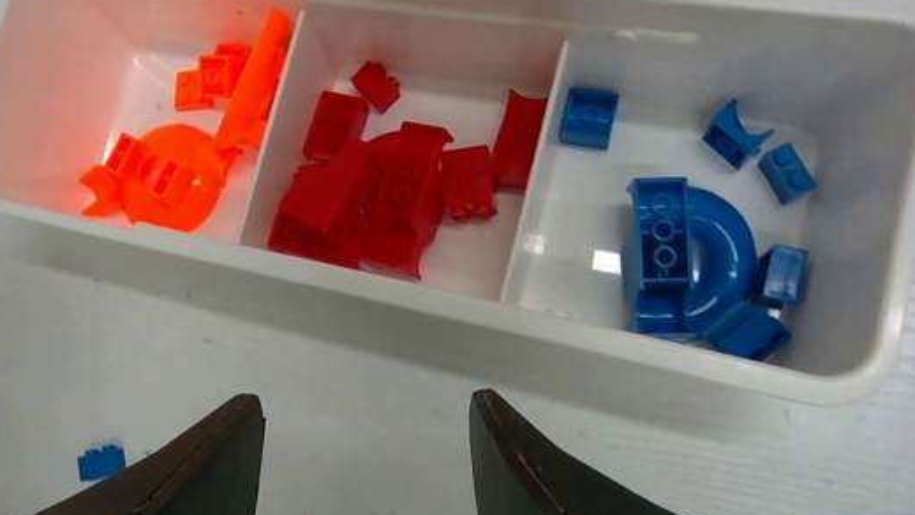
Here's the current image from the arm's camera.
If a person looks straight into the lens, is the small red lego at [372, 82] on their left side relative to the stray blue brick at [591, 108]?
A. no B. yes
Answer: A
If you tore the picture into two strips with a vertical tear separating the stray blue brick at [591, 108] from the small red lego at [372, 82], which strip would the small red lego at [372, 82] be on, the left or right strip?
A. right B. left
Answer: B
